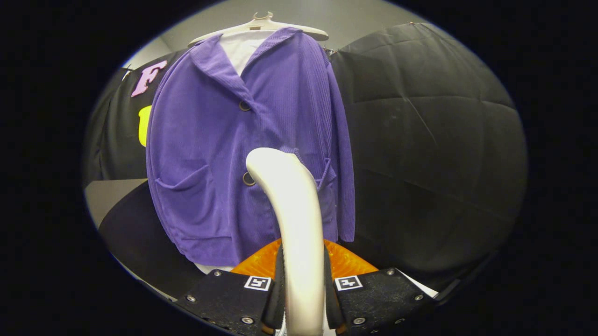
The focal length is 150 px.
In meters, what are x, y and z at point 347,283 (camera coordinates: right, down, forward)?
(0.024, 0.069, 0.060)

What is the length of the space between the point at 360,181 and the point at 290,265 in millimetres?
656

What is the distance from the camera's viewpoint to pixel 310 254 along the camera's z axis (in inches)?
4.09

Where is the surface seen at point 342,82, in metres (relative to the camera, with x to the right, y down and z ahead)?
(0.240, -0.635, 0.748)

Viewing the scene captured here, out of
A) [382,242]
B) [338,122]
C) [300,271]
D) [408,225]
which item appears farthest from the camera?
[382,242]

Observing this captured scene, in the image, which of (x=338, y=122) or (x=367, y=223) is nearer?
(x=338, y=122)

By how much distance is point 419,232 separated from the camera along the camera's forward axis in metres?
0.395

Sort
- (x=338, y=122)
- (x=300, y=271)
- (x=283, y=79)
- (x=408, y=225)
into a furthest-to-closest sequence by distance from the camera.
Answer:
(x=408, y=225)
(x=338, y=122)
(x=283, y=79)
(x=300, y=271)

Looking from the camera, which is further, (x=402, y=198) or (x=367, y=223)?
(x=367, y=223)

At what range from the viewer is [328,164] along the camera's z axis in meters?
0.234

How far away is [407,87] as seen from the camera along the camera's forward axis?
39.6cm

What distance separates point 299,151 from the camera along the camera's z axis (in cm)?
22.7

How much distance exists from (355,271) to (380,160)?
23.32 inches

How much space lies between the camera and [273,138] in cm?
20.9

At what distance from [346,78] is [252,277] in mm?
1010

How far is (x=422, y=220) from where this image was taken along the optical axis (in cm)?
39.4

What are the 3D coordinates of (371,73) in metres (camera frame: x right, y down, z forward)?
(0.341, -0.582, 0.545)

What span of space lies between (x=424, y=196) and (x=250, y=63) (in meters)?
0.622

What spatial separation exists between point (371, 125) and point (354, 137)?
12.6 cm

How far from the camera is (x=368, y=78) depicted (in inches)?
22.36

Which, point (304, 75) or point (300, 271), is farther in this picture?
point (304, 75)

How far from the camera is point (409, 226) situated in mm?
439

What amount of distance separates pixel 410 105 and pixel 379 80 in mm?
235
